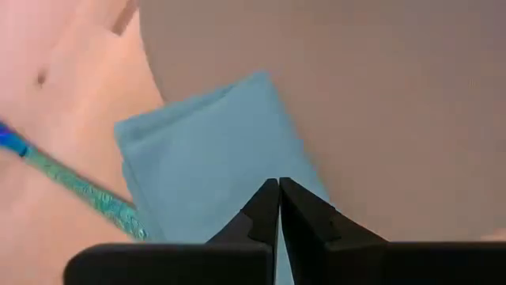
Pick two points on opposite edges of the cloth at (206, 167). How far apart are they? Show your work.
True span ≈ 12.6 cm
Edges: (132, 194), (296, 135)
Span in the image = √((296 − 132)² + (194 − 135)²) = 174 px
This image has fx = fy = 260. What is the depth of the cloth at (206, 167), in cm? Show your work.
Distance = focal length × true span / span in the image = 260 × 12.6 / 174 = 18.8 cm
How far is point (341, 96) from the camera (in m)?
0.18
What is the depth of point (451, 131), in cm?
18.2
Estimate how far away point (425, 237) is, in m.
0.18
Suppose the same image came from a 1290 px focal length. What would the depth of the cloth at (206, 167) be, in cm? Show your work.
Distance = focal length × true span / span in the image = 1290 × 12.6 / 174 = 93.4 cm
